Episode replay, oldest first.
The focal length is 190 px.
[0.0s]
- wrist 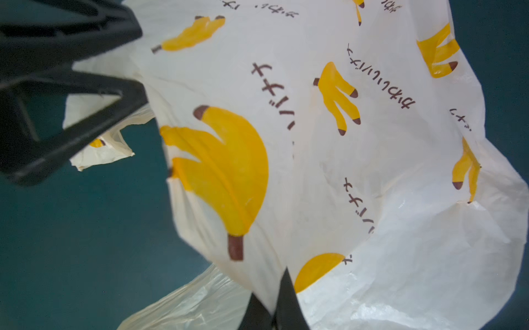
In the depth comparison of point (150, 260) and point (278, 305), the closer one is point (278, 305).
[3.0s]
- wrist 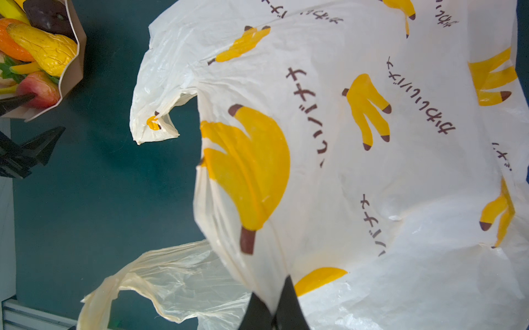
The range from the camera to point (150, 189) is thirty-four centimetres.
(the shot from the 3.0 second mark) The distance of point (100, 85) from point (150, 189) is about twenty-three centimetres.
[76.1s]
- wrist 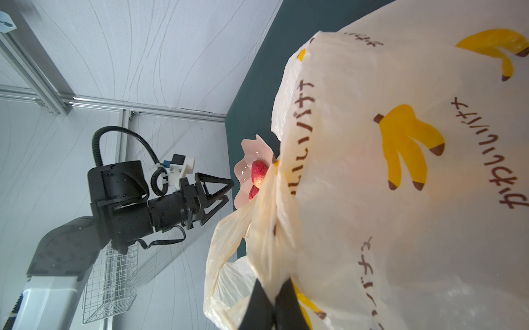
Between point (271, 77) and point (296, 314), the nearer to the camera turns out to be point (296, 314).
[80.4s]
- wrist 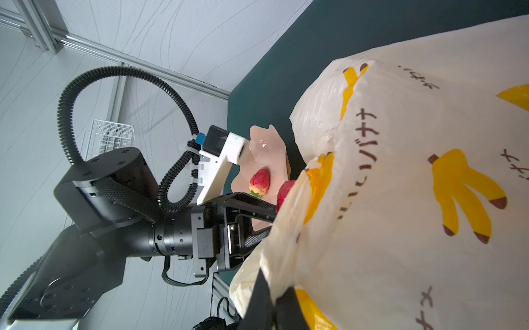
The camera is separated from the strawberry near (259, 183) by forty-nine centimetres.
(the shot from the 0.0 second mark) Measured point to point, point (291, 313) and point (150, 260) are thirty centimetres apart.
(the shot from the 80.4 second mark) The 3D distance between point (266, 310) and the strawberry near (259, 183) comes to forty-three centimetres.
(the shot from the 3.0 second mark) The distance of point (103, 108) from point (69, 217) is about twenty-three centimetres.
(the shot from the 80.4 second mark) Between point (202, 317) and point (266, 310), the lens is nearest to point (266, 310).
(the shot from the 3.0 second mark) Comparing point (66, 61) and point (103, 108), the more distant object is point (103, 108).
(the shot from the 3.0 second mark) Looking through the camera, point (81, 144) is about thirty-eight centimetres away.
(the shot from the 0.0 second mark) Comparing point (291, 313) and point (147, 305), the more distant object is point (147, 305).
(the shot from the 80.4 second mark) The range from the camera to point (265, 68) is sixty-three centimetres.
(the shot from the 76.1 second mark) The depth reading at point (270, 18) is fifty-two centimetres.
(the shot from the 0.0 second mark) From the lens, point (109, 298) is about twenty-nine centimetres away.
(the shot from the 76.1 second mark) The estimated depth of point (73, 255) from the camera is twenty-six centimetres.
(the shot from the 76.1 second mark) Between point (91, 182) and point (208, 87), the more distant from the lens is point (208, 87).
